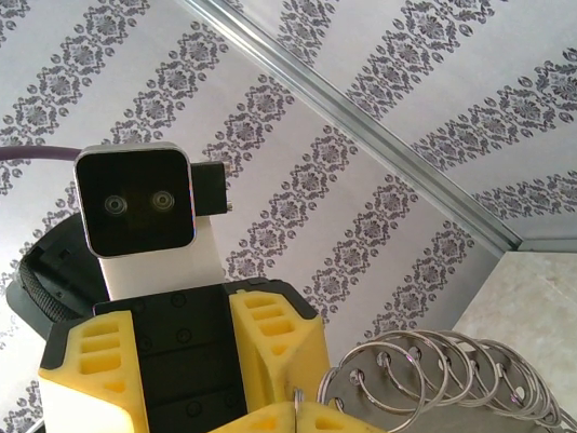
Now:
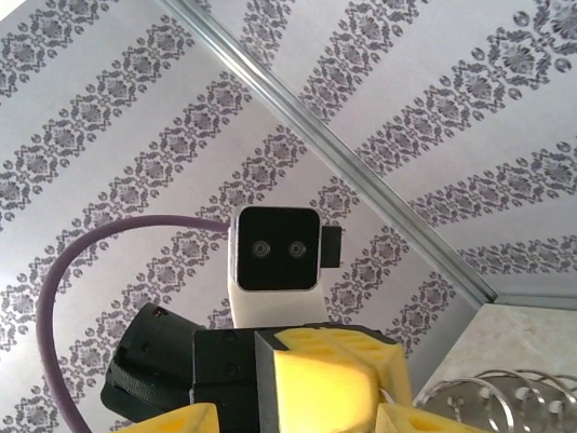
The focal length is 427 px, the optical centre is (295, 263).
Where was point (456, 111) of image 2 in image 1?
[440, 29]
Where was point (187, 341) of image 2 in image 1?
moved
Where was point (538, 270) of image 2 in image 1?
[562, 209]
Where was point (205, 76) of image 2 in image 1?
[175, 29]
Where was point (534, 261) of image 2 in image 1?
[556, 200]
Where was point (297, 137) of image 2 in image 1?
[282, 86]
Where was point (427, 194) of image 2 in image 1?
[429, 134]
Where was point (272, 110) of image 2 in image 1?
[252, 59]
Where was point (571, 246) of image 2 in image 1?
out of view
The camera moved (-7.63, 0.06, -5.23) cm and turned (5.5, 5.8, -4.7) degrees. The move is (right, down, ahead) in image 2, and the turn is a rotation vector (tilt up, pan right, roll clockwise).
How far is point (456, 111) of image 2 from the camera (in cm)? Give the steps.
Match in image 1: (440, 29)
Lens distortion: small
Corrected for the turn = (440, 29) rotated by (-5.5, -5.8, 4.7) degrees = (404, 95)
Disparity in x = 404 - 456 = -52 px
Pixels from centre = 404 - 295 = 109 px
Depth = (focal length * move right - pixels from centre * move ahead) / disparity = (427 * (-7.63) - 109 * (-5.23)) / (-52) = (-3258.01 - (-570.07)) / (-52) = -2687.94 / (-52) = 51.7 cm
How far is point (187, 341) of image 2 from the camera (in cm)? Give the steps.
Match in image 1: it moved, so can't triangulate
Depth: about 26.9 cm
